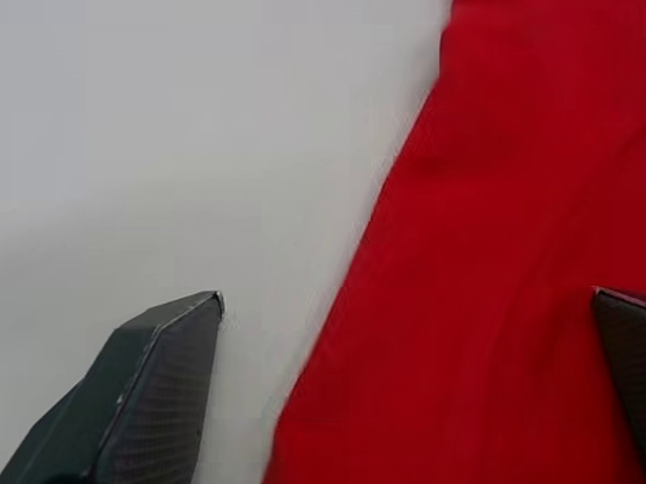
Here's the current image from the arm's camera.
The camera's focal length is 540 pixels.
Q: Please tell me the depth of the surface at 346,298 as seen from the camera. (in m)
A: Approximately 0.099 m.
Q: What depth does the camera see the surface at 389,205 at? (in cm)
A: Approximately 11.0 cm.
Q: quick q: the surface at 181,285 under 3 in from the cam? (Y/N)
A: N.
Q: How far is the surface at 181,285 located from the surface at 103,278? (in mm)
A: Approximately 16 mm.
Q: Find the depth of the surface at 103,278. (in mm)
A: Approximately 106 mm.
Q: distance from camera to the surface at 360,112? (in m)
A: Approximately 0.131 m.
